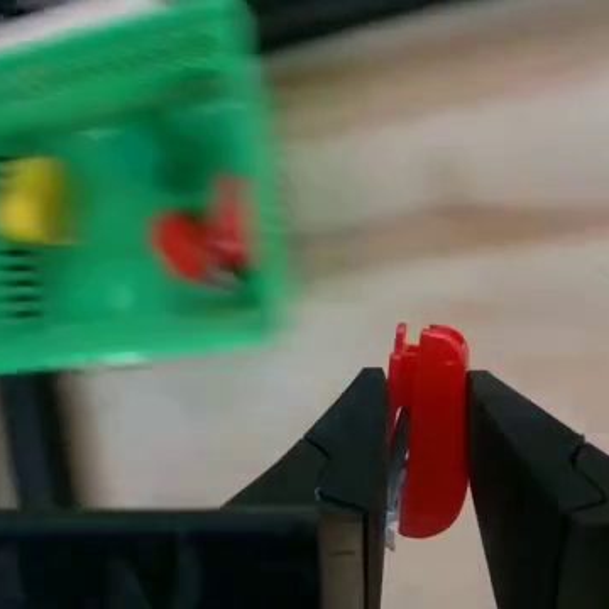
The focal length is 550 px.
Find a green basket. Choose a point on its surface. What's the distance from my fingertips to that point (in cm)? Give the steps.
Where the fingertips would meet: at (423, 405), depth: about 11.0 cm
Green basket: at (129, 98), depth: about 22.5 cm
Forward = object depth - fingertip depth = 22.5 - 11.0 = 11.5 cm
Right of the fingertips: about -11.1 cm
Down from the fingertips: about -10.6 cm
Straight-line distance = sqrt(forward^2 + right^2 + down^2) = sqrt(11.5^2 + (-11.1)^2 + (-10.6)^2) = 19.2 cm
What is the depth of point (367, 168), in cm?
22.3
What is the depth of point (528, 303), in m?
0.21
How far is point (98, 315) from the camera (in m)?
0.26
